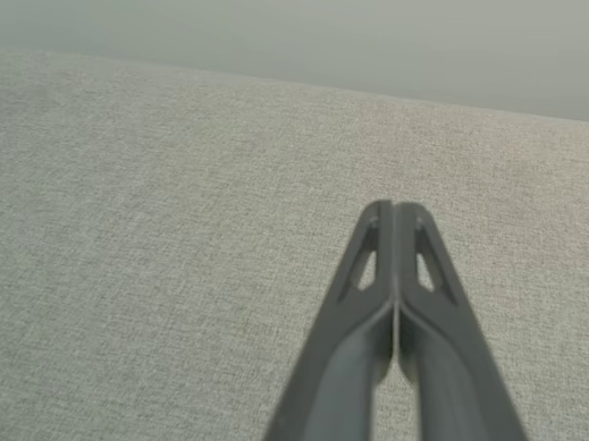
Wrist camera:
Query: Check if the spot at (165, 273) is closer to camera than the spot at (234, 388). Return a boolean.
Result: False
Query: From where this photo was taken, how far away is the spot at (238, 248)?
Result: 30.2cm.
Query: Quick one: depth of the spot at (418, 11)?
Result: 59.5cm.
